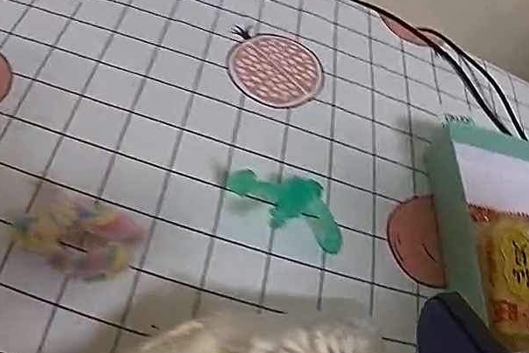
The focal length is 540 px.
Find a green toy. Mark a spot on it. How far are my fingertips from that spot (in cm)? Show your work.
Where the fingertips would meet: at (187, 283), depth ≈ 13.1 cm
Green toy: at (283, 202), depth ≈ 26.8 cm
Ahead = object depth - fingertip depth = 26.8 - 13.1 = 13.7 cm
Right of the fingertips ≈ 4.8 cm
Down from the fingertips ≈ -0.5 cm
Straight-line distance = √(ahead² + right² + down²) = √(13.7² + 4.8² + (-0.5)²) = 14.5 cm
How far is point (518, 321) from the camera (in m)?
0.232
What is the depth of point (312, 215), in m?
0.277
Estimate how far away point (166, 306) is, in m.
0.231
